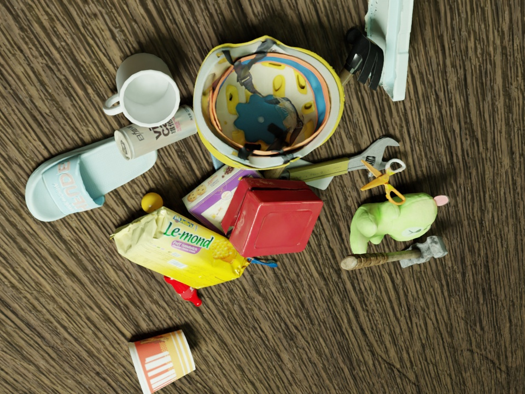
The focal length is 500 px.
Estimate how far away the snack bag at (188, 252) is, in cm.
96.2
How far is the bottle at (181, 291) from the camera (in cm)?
107.7
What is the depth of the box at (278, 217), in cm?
94.1
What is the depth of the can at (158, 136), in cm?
83.7
